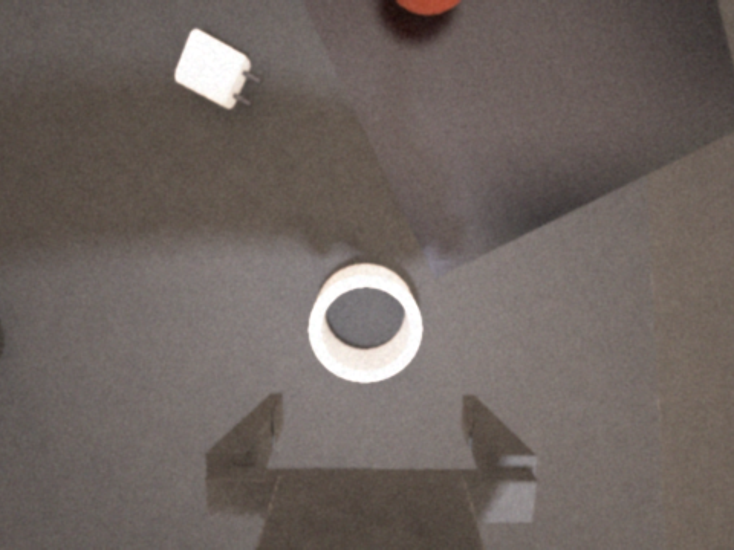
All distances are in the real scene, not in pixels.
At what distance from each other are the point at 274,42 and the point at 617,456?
1.700ft

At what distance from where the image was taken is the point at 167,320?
386 mm

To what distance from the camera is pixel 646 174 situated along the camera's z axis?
360mm

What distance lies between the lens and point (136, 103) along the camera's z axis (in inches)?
13.54

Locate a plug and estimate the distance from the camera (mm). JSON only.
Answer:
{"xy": [214, 69], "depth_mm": 317}

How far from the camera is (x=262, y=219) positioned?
1.201 feet

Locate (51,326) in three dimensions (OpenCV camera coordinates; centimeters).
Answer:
(-28.7, 4.7, 38.6)

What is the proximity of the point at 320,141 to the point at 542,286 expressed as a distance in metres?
0.243

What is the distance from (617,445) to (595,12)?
41.3 cm

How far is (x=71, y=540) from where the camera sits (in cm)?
43.8

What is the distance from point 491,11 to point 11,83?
1.283ft

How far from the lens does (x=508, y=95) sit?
34.4 cm

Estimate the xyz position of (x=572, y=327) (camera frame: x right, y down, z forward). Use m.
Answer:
(0.201, 0.051, 0.393)

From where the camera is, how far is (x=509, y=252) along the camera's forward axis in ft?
1.231

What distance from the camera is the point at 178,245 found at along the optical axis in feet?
1.216
